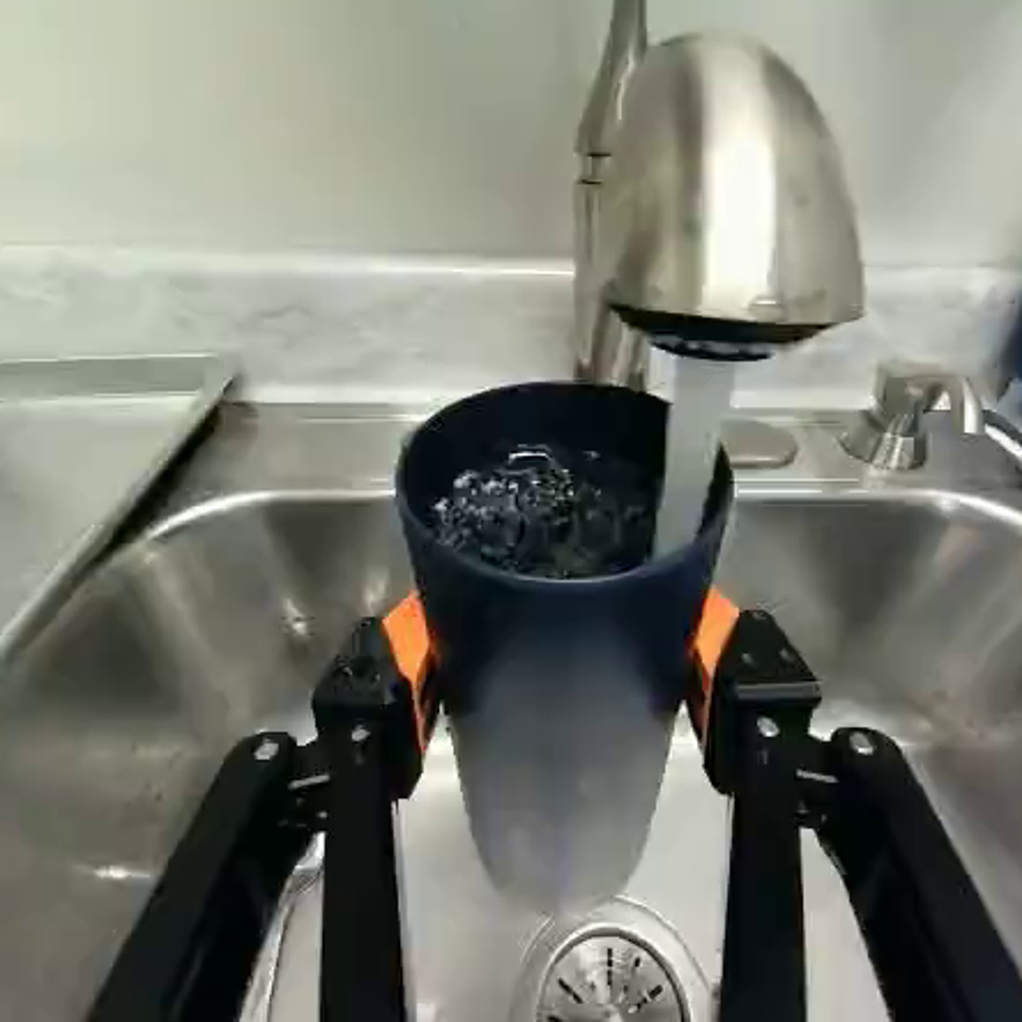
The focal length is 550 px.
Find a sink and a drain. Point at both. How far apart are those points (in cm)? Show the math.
Sink: pixel (951, 574), depth: about 35.3 cm
Drain: pixel (611, 984), depth: about 31.4 cm
Difference across the image: about 32.0 cm
Depth difference = 35.3 - 31.4 = 3.9 cm
Total distance = sqrt(difference across the image^2 + depth difference^2) = sqrt(32.0^2 + 3.9^2) = 32.2 cm
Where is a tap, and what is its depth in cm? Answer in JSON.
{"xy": [733, 194], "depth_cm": 9.7}
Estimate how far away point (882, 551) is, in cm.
36.0
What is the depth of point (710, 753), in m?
0.140
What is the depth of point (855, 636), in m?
0.397
